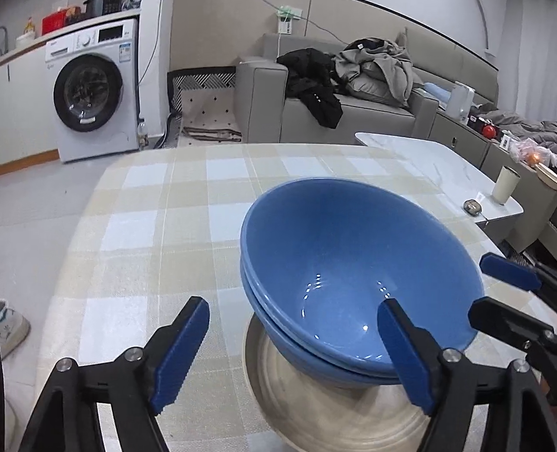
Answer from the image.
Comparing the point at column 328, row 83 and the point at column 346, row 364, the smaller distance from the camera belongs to the point at column 346, row 364.
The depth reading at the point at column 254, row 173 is 58.1 centimetres.
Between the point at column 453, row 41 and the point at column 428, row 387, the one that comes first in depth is the point at column 428, row 387.
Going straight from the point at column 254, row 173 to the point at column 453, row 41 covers 394.8 centimetres.
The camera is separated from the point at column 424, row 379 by 6.3 centimetres.
